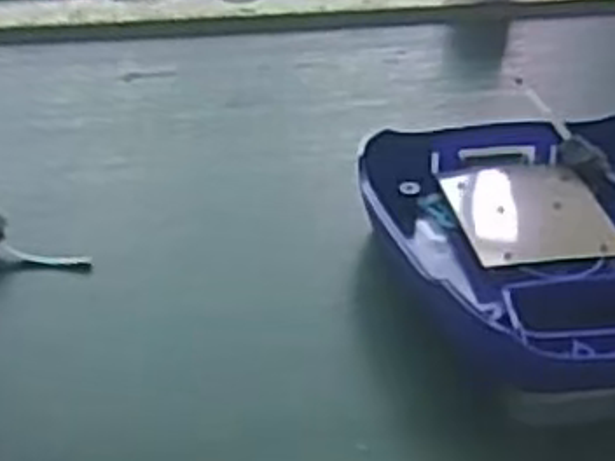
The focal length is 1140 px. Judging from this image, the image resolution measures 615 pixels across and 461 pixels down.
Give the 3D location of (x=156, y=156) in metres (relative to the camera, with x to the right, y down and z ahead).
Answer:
(-0.083, -0.041, 0.629)

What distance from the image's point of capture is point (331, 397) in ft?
1.75

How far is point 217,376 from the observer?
53.9 cm

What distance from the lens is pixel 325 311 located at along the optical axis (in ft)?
1.82

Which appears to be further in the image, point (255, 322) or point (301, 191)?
point (301, 191)

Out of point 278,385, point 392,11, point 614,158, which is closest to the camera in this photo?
point 278,385

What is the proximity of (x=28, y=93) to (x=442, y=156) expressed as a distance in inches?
9.79

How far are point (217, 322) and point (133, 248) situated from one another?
5.8 centimetres

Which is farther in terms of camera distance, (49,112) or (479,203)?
(49,112)

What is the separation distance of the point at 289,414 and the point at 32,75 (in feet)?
0.93

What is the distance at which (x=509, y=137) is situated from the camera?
0.61 metres

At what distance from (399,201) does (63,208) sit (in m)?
0.17

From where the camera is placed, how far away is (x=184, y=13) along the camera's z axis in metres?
0.75

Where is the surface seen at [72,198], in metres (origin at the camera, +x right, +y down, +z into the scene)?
(-0.122, -0.017, 0.590)

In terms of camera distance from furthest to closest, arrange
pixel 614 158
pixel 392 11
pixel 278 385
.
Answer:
pixel 392 11 → pixel 614 158 → pixel 278 385

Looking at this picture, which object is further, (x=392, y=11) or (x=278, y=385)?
(x=392, y=11)

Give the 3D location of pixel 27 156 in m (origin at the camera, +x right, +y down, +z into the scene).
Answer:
(-0.152, -0.040, 0.617)

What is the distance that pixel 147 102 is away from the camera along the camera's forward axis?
0.67m

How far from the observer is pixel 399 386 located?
53.3 centimetres

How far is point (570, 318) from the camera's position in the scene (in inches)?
19.86

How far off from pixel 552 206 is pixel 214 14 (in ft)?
0.96

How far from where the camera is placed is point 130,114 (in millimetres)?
660

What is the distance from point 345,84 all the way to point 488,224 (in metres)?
0.18
